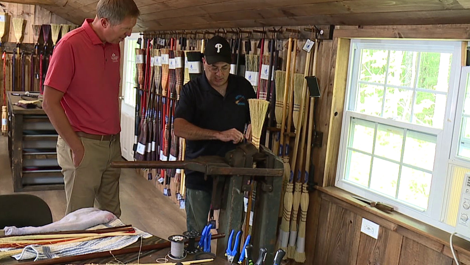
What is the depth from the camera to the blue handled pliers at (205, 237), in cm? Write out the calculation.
Edge pixels: (208, 224), (206, 252)
Real size across the line of sight ≈ 11.0 cm
Size in the image = √((208 − 206)² + (252 − 224)²) = 28 px
Focal length ≈ 440 px
Depth = focal length × real size ÷ size in the image = 440 × 11.0 ÷ 28 = 172.9 cm
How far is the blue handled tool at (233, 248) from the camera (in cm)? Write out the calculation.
Edge pixels: (238, 230), (231, 262)
Real size across the line of sight ≈ 12.6 cm
Size in the image = √((238 − 231)² + (262 − 230)²) = 33 px
Depth = focal length × real size ÷ size in the image = 440 × 12.6 ÷ 33 = 168.0 cm
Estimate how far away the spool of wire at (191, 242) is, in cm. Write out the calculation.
Edge pixels: (191, 231), (191, 254)
Real size across the line of sight ≈ 8.9 cm
Size in the image = 254 − 231 = 23 px
Depth = focal length × real size ÷ size in the image = 440 × 8.9 ÷ 23 = 170.3 cm
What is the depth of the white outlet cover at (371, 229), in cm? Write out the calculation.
Edge pixels: (361, 224), (378, 232)
Real size across the line of sight ≈ 11.5 cm
Size in the image = √((378 − 361)² + (232 − 224)²) = 19 px
Depth = focal length × real size ÷ size in the image = 440 × 11.5 ÷ 19 = 266.3 cm
